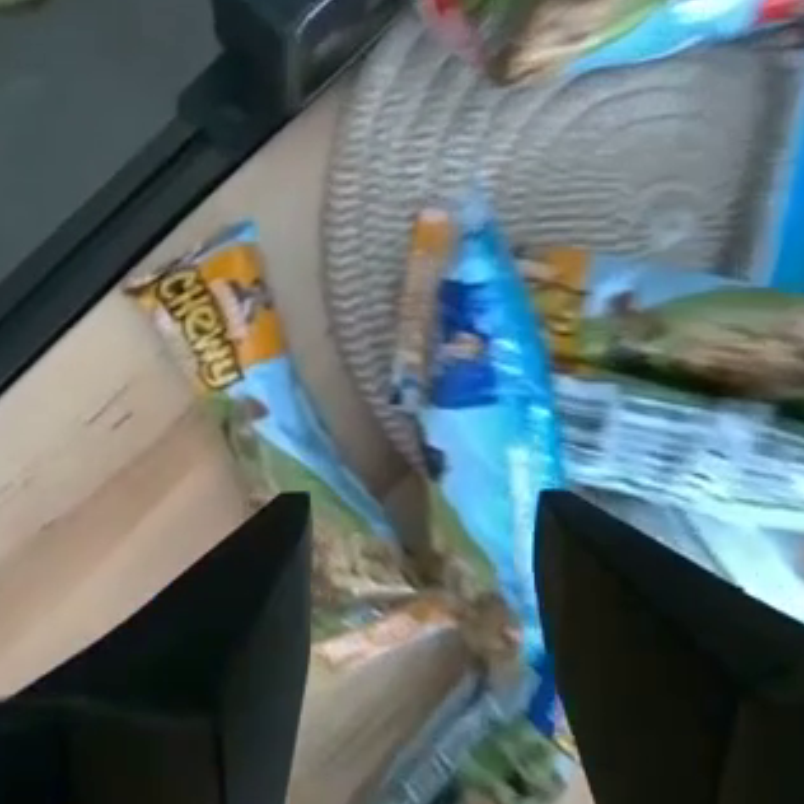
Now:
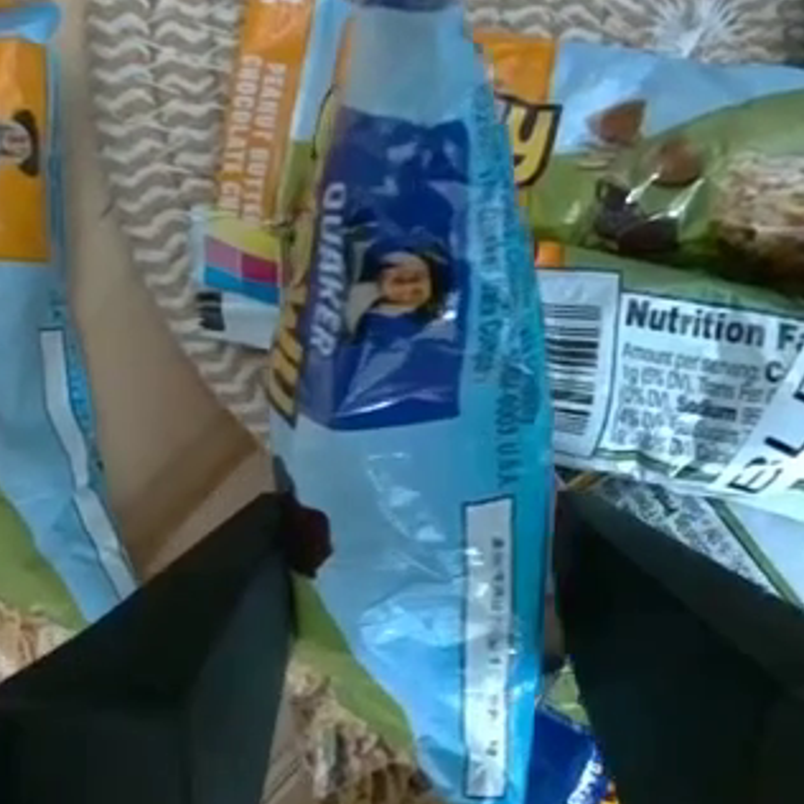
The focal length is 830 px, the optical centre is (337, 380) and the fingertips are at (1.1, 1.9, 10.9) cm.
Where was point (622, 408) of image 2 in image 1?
[618, 454]
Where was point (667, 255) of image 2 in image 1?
[646, 373]
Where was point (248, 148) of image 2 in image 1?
[415, 303]
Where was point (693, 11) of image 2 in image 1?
[675, 220]
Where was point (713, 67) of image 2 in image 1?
[675, 273]
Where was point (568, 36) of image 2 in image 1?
[597, 240]
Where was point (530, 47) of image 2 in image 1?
[575, 256]
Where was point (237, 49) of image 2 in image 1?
[411, 246]
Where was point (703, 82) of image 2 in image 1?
[666, 284]
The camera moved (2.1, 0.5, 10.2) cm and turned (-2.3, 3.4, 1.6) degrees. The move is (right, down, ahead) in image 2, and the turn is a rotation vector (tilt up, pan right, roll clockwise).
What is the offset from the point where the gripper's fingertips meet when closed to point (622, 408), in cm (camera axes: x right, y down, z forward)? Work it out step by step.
In image 1: (618, 454)
Lens distortion: small
With the camera's turn undone = (618, 454) rotated by (2.3, -3.4, -1.6) degrees = (565, 412)
Parallax in x = 565 − 622 = -57 px
Pixels from centre = 565 − 337 = 228 px
Depth = (focal length × move right − pixels from centre × move ahead) ÷ parallax = (830 × 2.1 − 228 × 10.2) ÷ (-57) = (1743 − 2325.6) ÷ (-57) = -582.6 ÷ (-57) = 10.2 cm
Right of the camera = (x − centre x) × depth ÷ focal length = (622 − 337) × 10.2 ÷ 830 = 3.5 cm
Down from the camera = (y − centre y) × depth ÷ focal length = (408 − 380) × 10.2 ÷ 830 = 0.3 cm
From the fingertips = (right, down, depth) − fingertips = (3.5, 0.3, 10.2) − (1.1, 1.9, 10.9) = (2.4, -1.6, -0.7) cm
Is that point where the fingertips would close? maybe
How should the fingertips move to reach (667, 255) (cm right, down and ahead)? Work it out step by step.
In image 1: (646, 373)
Lens distortion: small
With the camera's turn undone = (646, 373) rotated by (2.3, -3.4, -1.6) degrees = (591, 332)
Parallax in y = 332 − 255 = 77 px
Pixels from centre = 332 − 380 = -48 px
Depth = (focal length × move down − pixels from centre × move ahead) ÷ parallax = (830 × 0.5 − (-48) × 10.2) ÷ 77 = (415 − (-489.6)) ÷ 77 = 904.6 ÷ 77 = 11.7 cm
Right of the camera = (x − centre x) × depth ÷ focal length = (667 − 337) × 11.7 ÷ 830 = 4.7 cm
Down from the camera = (y − centre y) × depth ÷ focal length = (255 − 380) × 11.7 ÷ 830 = -1.8 cm
From the fingertips = (right, down, depth) − fingertips = (4.7, -1.8, 11.7) − (1.1, 1.9, 10.9) = (3.6, -3.7, 0.8) cm
Is that point where the fingertips would close? no
